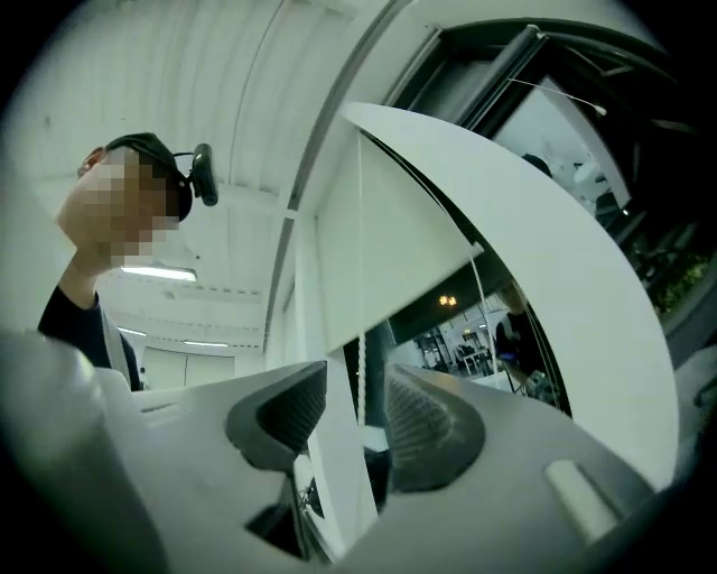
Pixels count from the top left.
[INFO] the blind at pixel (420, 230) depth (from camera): 38.9 cm
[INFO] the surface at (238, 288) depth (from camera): 225.7 cm
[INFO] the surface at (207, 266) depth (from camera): 175.0 cm
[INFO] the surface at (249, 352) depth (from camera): 444.7 cm
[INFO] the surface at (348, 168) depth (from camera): 83.4 cm
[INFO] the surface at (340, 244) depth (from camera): 80.5 cm
